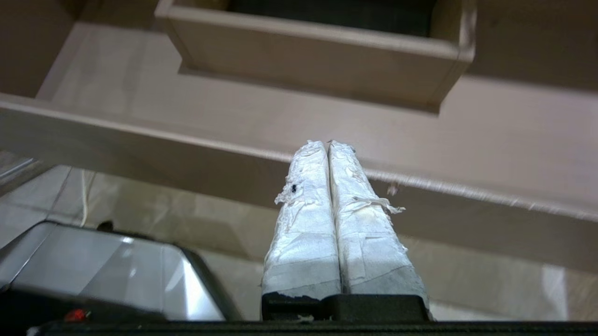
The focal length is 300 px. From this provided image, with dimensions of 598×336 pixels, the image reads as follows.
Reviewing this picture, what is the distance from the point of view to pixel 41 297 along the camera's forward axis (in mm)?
403

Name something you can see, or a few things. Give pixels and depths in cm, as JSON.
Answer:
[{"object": "tiled floor", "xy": [467, 280], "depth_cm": 58.5}]

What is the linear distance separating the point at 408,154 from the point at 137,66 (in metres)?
0.46

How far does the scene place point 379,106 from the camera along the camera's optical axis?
451mm

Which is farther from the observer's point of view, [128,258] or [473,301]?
[473,301]

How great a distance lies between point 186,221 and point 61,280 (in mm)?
261

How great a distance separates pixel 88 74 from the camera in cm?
50.0

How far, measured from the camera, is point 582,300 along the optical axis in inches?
21.21

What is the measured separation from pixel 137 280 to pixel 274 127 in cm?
27.8

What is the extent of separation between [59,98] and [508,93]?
0.71 m

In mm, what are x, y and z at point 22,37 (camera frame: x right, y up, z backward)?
(-425, 202, -460)

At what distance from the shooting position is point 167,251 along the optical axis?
0.40 metres

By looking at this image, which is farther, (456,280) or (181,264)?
(456,280)

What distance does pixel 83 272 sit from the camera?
40.1 centimetres

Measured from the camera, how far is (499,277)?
23.00 inches

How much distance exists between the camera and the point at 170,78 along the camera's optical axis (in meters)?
0.48

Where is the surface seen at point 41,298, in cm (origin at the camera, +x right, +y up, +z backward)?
(-34.8, -17.5, -40.3)
